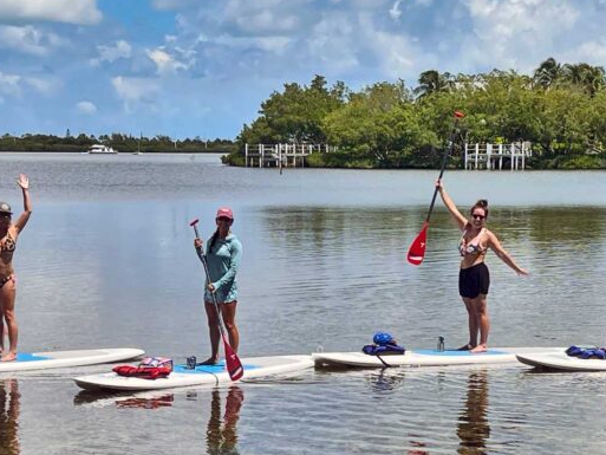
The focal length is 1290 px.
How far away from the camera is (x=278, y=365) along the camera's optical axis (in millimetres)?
17155

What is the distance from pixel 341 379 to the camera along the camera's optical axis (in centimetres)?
1693

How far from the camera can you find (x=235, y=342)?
16.6 meters

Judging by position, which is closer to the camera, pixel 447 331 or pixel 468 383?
pixel 468 383

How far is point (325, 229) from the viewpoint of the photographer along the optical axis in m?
45.7

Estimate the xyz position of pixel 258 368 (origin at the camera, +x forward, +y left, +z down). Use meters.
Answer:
(16.96, 0.59, 1.85)

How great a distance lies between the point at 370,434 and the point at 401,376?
3189mm

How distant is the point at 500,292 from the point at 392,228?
19.7 m

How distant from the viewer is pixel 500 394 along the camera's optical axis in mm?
15834

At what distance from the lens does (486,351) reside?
17894 millimetres

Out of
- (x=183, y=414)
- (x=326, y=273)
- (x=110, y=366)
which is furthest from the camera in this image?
(x=326, y=273)

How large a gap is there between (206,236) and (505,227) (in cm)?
1092

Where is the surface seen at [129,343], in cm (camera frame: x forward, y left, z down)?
(2049, 274, 183)

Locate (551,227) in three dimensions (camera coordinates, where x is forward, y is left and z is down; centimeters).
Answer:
(4619, -897, 0)

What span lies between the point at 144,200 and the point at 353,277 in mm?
44657

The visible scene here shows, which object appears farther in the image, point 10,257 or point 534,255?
point 534,255

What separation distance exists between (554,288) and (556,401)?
1169cm

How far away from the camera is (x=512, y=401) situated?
15454 millimetres

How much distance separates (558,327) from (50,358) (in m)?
8.72

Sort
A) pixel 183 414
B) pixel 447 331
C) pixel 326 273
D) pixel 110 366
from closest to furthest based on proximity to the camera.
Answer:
pixel 183 414 → pixel 110 366 → pixel 447 331 → pixel 326 273

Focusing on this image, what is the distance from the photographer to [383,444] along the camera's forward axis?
13.5 meters

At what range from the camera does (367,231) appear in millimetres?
44724

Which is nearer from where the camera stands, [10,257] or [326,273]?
[10,257]
